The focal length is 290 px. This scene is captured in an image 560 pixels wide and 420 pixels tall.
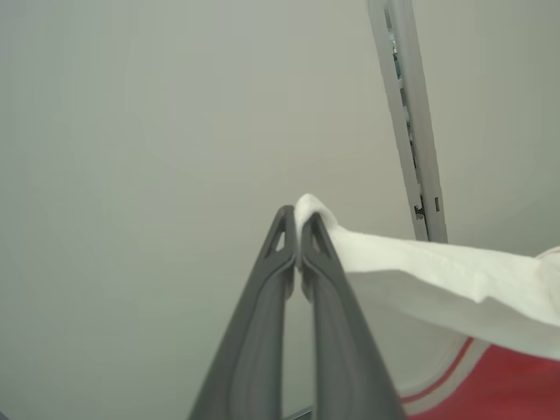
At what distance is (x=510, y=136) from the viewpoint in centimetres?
57.0

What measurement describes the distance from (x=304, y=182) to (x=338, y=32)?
0.879 ft

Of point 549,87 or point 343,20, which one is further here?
point 549,87

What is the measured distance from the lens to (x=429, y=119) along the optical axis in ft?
1.774

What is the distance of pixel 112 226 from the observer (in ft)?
1.703

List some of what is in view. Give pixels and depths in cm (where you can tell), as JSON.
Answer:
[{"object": "vertical metal rail", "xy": [410, 128], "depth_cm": 54.5}, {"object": "white sleeve", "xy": [469, 291]}]

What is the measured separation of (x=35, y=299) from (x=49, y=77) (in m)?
0.401

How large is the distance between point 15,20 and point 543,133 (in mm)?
996

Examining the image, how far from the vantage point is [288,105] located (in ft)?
1.643

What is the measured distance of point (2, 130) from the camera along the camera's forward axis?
450mm

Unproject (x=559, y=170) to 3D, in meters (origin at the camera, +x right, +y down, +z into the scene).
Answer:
(0.639, -0.090, 0.612)

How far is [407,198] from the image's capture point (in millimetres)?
589

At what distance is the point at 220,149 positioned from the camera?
0.508 metres

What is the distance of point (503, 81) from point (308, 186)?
1.454ft

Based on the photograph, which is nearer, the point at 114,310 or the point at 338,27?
the point at 338,27

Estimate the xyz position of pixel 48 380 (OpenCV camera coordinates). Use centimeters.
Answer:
(-48.3, 35.5, 58.9)

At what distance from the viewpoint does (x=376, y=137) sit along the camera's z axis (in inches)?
21.25
